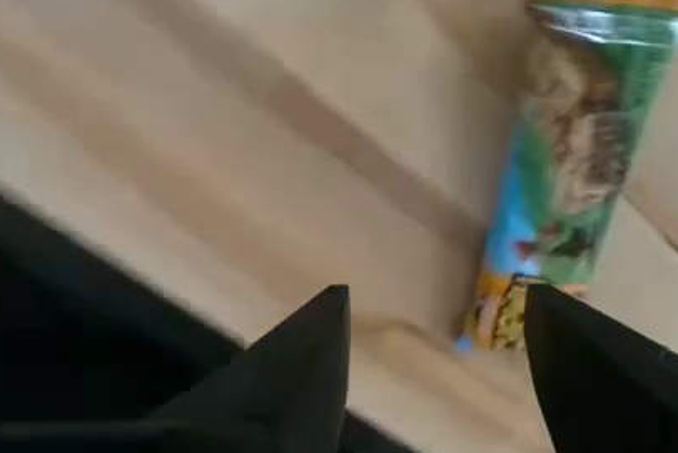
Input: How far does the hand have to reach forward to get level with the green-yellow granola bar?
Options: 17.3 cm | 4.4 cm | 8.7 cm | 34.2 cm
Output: 4.4 cm
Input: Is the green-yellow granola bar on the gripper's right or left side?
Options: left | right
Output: right
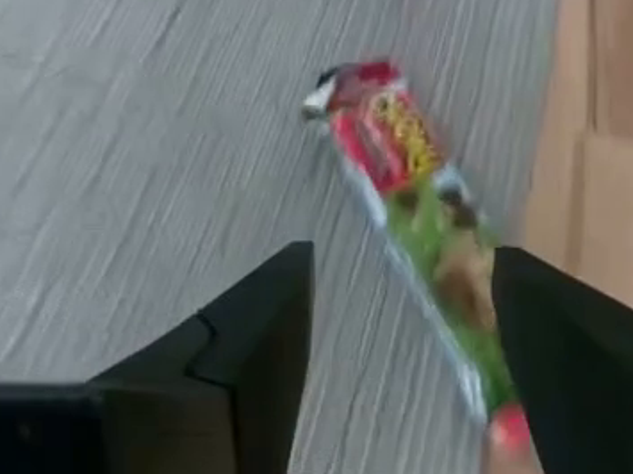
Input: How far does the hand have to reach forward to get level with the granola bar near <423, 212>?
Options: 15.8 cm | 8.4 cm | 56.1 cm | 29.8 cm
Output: 8.4 cm
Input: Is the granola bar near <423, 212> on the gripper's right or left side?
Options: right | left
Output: right
